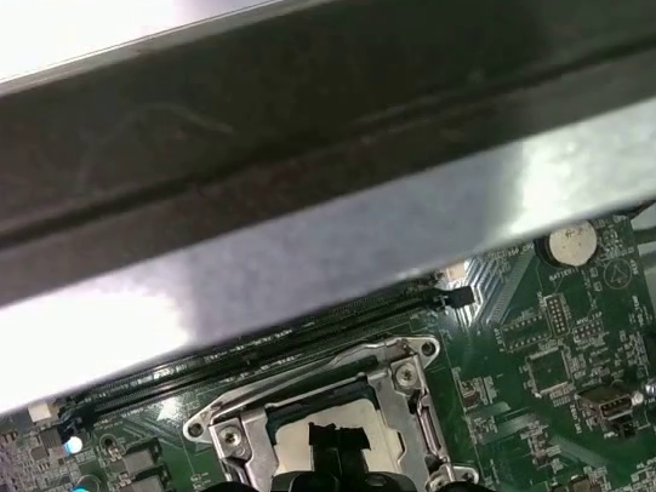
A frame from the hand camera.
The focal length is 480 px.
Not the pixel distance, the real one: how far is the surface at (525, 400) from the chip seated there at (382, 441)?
approximately 63 mm
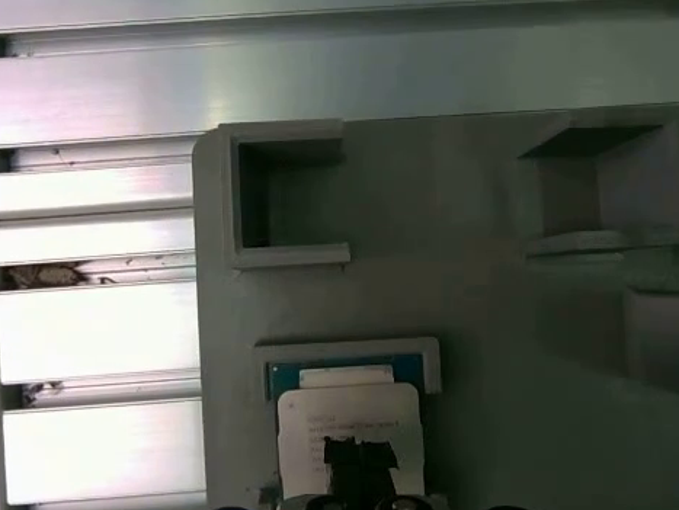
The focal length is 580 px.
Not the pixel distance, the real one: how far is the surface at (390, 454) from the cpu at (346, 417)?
approximately 21 mm
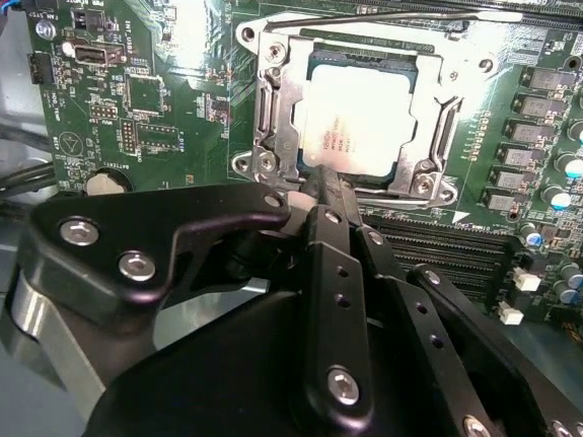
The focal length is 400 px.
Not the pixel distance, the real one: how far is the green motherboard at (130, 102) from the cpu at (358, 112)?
approximately 103 mm
